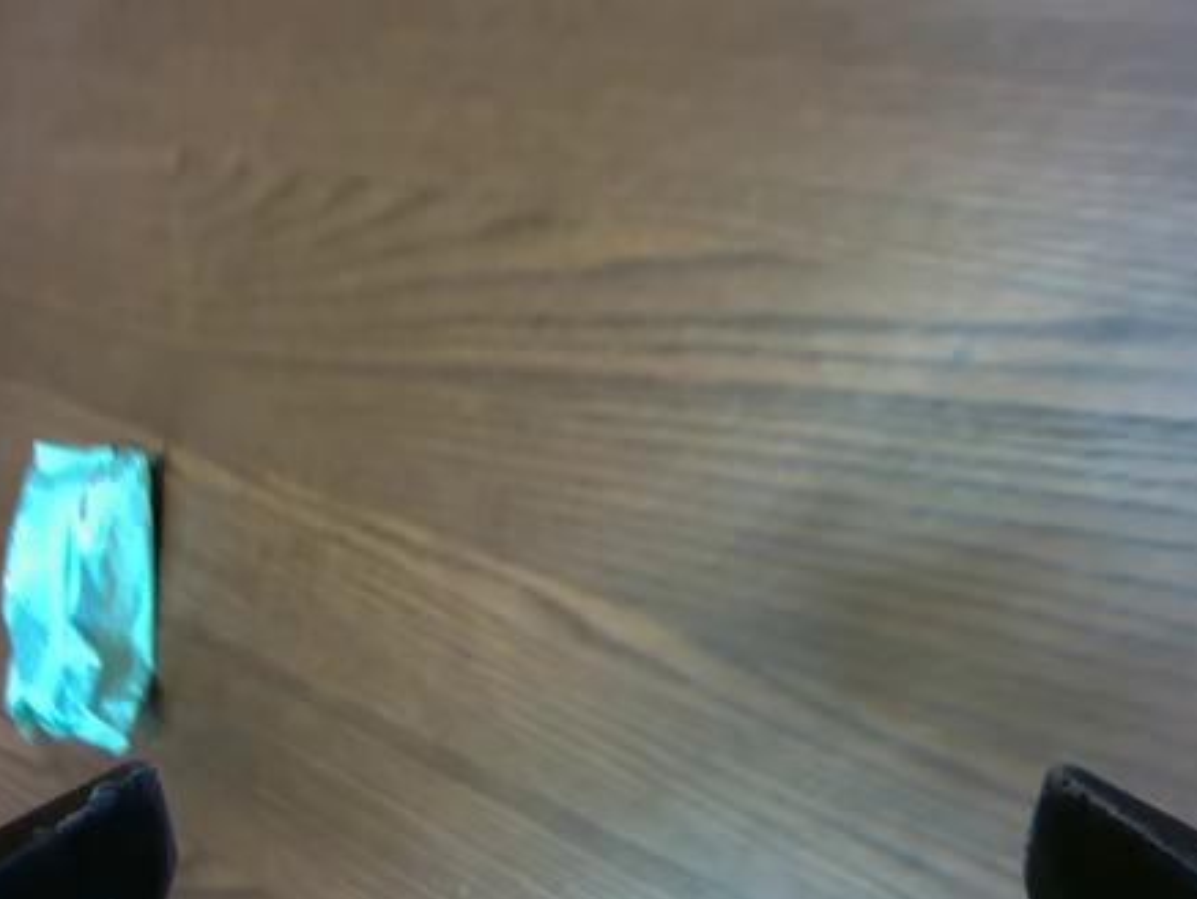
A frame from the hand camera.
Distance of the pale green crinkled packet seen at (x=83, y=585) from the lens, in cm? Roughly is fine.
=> About 36 centimeters.
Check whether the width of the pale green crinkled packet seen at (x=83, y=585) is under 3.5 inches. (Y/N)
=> Y.
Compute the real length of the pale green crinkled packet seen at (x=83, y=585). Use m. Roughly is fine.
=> About 0.12 meters.
